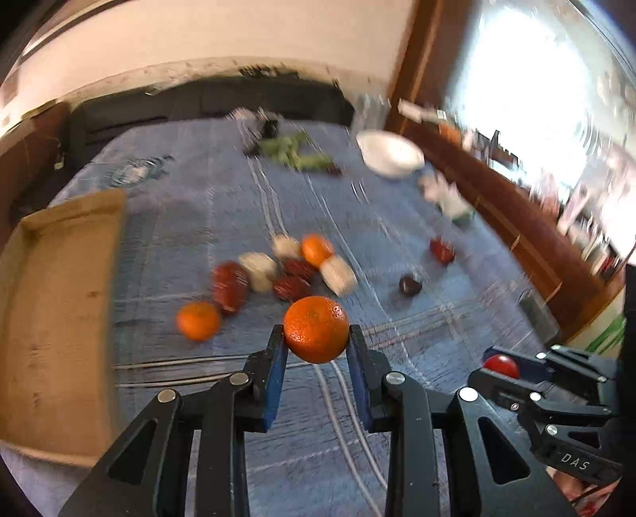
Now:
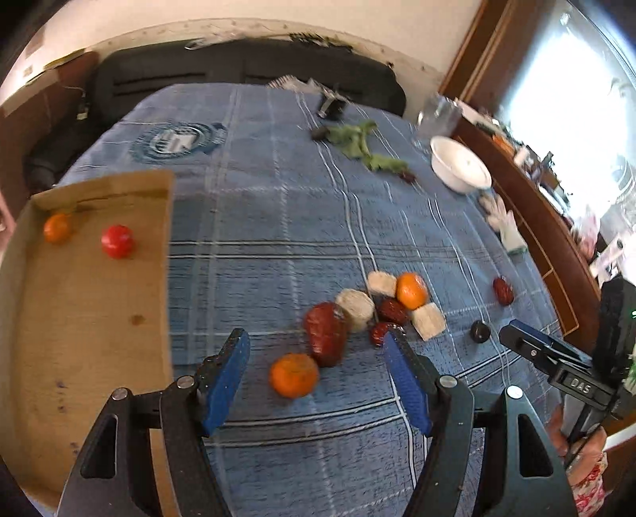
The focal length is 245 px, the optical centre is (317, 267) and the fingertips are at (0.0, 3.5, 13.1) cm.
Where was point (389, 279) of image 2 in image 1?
[294, 244]
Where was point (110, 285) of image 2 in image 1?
[75, 275]
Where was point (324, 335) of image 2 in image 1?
[225, 289]
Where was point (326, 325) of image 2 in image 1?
[226, 281]
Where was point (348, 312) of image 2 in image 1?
[248, 269]
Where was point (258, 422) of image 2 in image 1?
[165, 363]
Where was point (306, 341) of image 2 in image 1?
[214, 297]
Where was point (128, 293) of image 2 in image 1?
[87, 279]
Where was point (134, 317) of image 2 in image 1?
[90, 294]
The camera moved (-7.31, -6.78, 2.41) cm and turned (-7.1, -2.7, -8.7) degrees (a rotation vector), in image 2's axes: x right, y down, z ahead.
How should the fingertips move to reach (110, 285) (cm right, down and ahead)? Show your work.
In image 1: (75, 275)
Lens distortion: too large to triangulate
Depth by eye ≈ 15.2 cm
Right of the camera ≈ -17.5 cm
Down from the camera ≈ 1.5 cm
Offset = (right, down, depth) − fingertips = (-17.5, 1.5, 15.2) − (0.0, 3.5, 13.1) = (-17.5, -2.0, 2.1) cm
Would closing now pinch that exact spot? no
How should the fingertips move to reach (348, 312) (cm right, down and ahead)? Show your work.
In image 1: (248, 269)
Lens distortion: small
With the camera's turn undone = (248, 269) rotated by (7.1, 2.7, 8.7) degrees = (262, 229)
Parallax in x = 262 − 348 = -86 px
Pixels from centre = 262 − 317 = -55 px
Depth = (focal length × move right − pixels from centre × move ahead) ÷ parallax = (245 × (-7.31) − (-55) × 2.41) ÷ (-86) = (-1790.95 − (-132.55)) ÷ (-86) = -1658.4 ÷ (-86) = 19.3 cm
Right of the camera = (x − centre x) × depth ÷ focal length = (348 − 317) × 19.3 ÷ 245 = 2.4 cm
Down from the camera = (y − centre y) × depth ÷ focal length = (312 − 267) × 19.3 ÷ 245 = 3.5 cm
Offset = (right, down, depth) − fingertips = (2.4, 3.5, 19.3) − (0.0, 3.5, 13.1) = (2.4, 0.0, 6.2) cm
Would closing now pinch that exact spot? no
